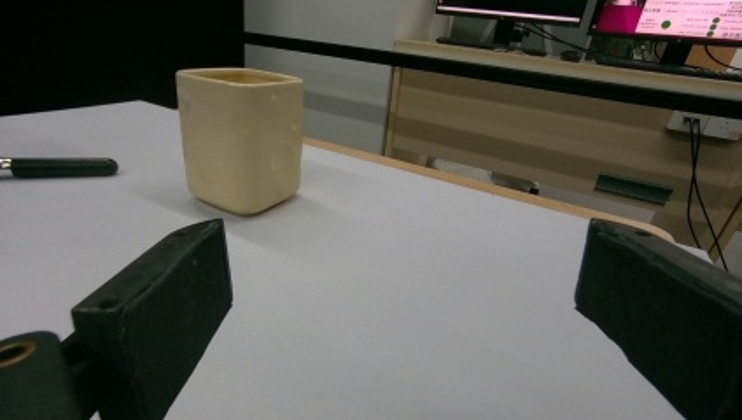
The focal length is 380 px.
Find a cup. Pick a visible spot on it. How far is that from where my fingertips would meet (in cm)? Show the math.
Where the fingertips would meet: pixel (400, 231), depth ~ 11.2 cm
Cup: pixel (240, 104), depth ~ 27.4 cm
Ahead = object depth - fingertip depth = 27.4 - 11.2 = 16.2 cm
Right of the fingertips ~ -10.2 cm
Down from the fingertips ~ -8.3 cm
Straight-line distance = sqrt(ahead**2 + right**2 + down**2) = sqrt(16.2**2 + (-10.2)**2 + (-8.3)**2) = 20.9 cm
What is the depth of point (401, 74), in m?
1.496
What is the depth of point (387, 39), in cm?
142.3
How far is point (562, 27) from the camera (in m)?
1.547
